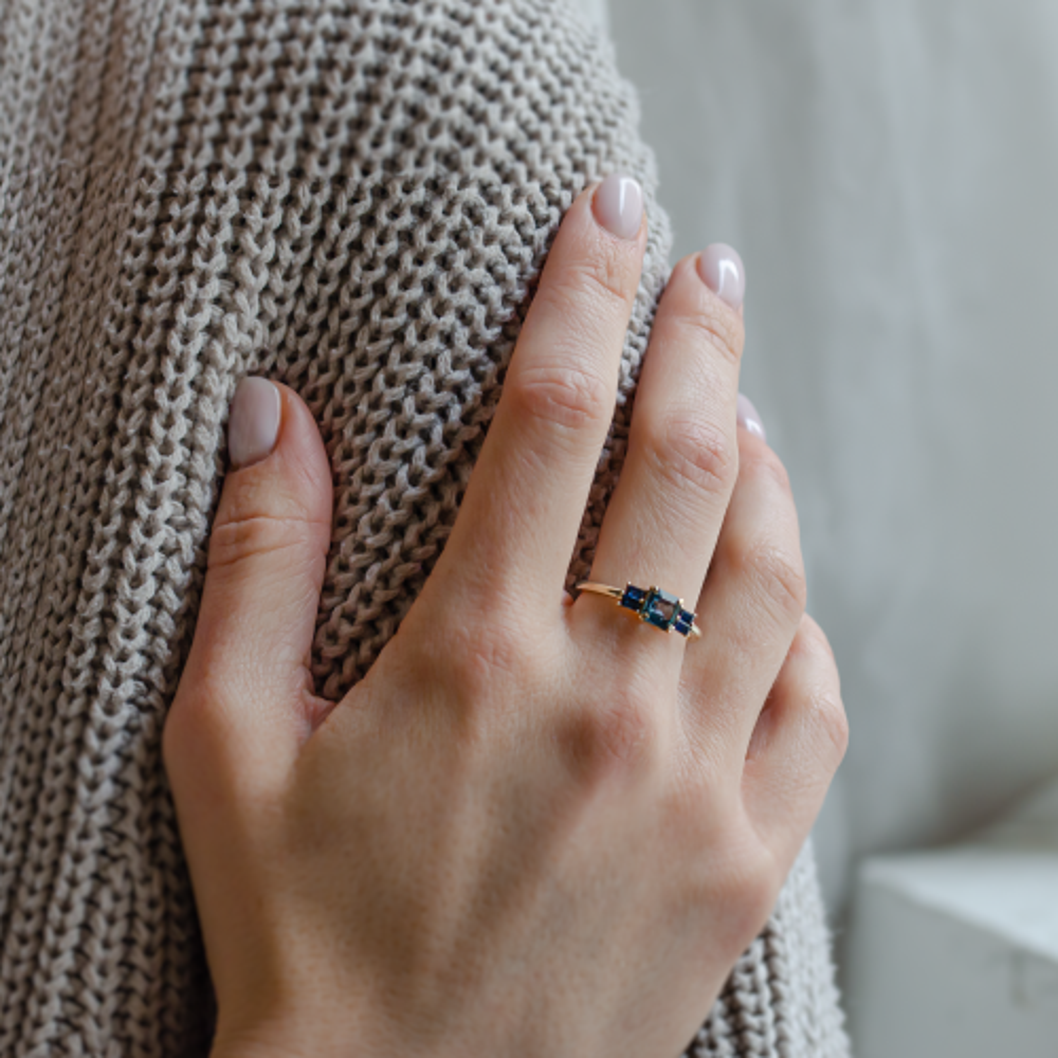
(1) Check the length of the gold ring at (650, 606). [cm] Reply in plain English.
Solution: close to 1.9 cm
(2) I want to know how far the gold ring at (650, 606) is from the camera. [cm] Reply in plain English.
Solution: Around 18.9 cm.
